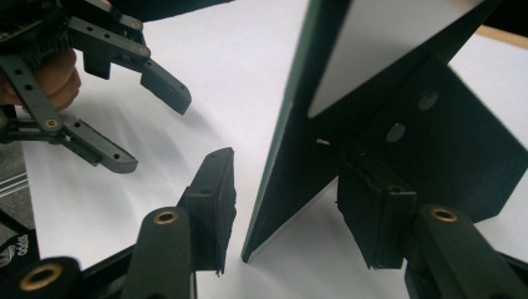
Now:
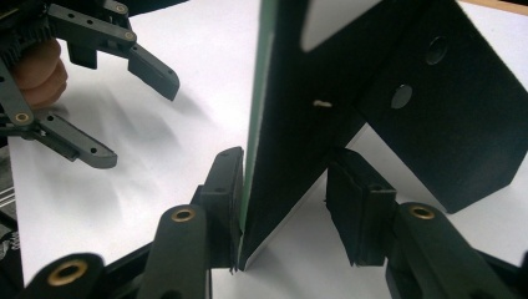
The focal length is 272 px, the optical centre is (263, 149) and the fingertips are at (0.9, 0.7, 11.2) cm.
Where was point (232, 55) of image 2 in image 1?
[241, 69]
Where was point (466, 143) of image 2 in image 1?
[454, 175]
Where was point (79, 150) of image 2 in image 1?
[102, 155]
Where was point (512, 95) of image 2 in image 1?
[499, 138]
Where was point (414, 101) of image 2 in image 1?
[406, 137]
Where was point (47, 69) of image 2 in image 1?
[63, 76]
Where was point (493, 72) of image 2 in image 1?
[481, 119]
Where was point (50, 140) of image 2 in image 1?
[76, 145]
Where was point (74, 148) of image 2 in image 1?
[97, 154]
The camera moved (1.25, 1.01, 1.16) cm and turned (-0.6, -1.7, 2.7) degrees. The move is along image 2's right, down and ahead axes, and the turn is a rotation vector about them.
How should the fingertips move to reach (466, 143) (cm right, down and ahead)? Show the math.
Same point in image 1: (454, 175)
Lens distortion: small
Corrected for the turn = (454, 175) rotated by (0.6, 1.7, -2.7) degrees = (467, 163)
Parallax in y = 163 − 143 = 20 px
Pixels from centre = 163 − 149 = 14 px
Depth = (focal length × move down − pixels from centre × move ahead) / parallax = (272 × 1.01 − 14 × 1.16) / 20 = (274.72 − 16.24) / 20 = 258.48 / 20 = 12.9 cm
Right of the camera = (x − centre x) × depth / focal length = (466 − 263) × 12.9 / 272 = 9.6 cm
Down from the camera = (y − centre y) × depth / focal length = (143 − 149) × 12.9 / 272 = -0.3 cm
From the fingertips = (right, down, depth) − fingertips = (9.6, -0.3, 12.9) − (0.9, 0.7, 11.2) = (8.7, -1.0, 1.7) cm
Between the fingers? no
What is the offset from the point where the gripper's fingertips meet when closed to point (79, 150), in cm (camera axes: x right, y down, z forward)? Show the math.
Same point in image 1: (102, 155)
Lens distortion: small
Corrected for the turn = (102, 155) rotated by (0.6, 1.7, -2.7) degrees = (113, 159)
Parallax in x = 113 − 79 = 34 px
Pixels from centre = 113 − 263 = -150 px
Depth = (focal length × move right − pixels from centre × move ahead) / parallax = (272 × 1.25 − (-150) × 1.16) / 34 = (340 − (-174)) / 34 = 514 / 34 = 15.1 cm
Right of the camera ≈ -10.4 cm
Down from the camera ≈ 0.0 cm
From the fingertips = (right, down, depth) − fingertips = (-10.4, 0.0, 15.1) − (0.9, 0.7, 11.2) = (-11.3, -0.7, 3.9) cm
Between the fingers? no
